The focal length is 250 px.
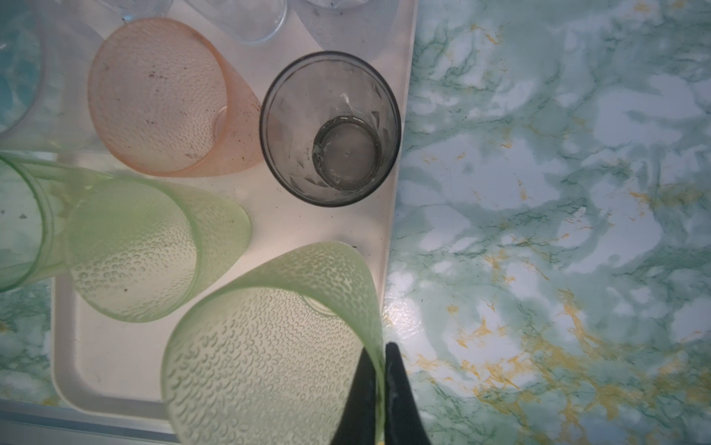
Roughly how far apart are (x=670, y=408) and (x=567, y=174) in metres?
0.22

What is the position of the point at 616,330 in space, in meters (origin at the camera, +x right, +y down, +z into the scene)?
(0.211, 0.095, 0.219)

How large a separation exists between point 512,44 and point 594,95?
0.08 m

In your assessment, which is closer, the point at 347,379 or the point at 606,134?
the point at 347,379

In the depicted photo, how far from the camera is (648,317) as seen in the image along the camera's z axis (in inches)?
8.58

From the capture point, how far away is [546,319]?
0.714 ft

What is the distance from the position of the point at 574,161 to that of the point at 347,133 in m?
0.19

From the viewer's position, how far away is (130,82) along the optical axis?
0.448ft

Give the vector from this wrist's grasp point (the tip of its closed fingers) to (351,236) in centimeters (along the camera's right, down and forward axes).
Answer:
(-1.9, -3.4, 11.5)

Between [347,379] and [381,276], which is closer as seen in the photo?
[347,379]

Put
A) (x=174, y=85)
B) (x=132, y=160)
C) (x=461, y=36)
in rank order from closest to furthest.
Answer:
(x=132, y=160) < (x=174, y=85) < (x=461, y=36)

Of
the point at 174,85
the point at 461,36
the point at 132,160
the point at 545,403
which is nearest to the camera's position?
the point at 132,160

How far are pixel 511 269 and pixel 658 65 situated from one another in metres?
0.20

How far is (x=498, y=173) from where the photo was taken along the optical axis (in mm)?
209

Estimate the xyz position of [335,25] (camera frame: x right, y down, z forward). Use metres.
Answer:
(-0.032, -0.140, 0.196)

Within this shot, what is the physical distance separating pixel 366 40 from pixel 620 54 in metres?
0.21

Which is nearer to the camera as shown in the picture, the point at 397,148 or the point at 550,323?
the point at 397,148

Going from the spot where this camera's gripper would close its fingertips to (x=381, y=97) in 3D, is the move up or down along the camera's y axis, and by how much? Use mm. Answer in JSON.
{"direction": "up", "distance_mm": 110}

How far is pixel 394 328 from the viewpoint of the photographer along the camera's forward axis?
21.8cm

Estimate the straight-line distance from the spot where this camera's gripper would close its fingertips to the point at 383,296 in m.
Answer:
0.12

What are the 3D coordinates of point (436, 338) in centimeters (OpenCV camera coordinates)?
(5.3, 10.1, 21.9)

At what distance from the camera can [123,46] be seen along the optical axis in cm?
12.5

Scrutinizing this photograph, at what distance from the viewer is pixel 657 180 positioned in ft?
0.69

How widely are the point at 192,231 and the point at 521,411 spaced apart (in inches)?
11.45

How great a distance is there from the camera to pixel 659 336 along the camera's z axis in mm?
219

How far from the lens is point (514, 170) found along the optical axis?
0.21m

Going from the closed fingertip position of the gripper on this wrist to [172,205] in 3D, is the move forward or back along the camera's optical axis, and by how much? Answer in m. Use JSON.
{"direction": "forward", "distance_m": 0.035}
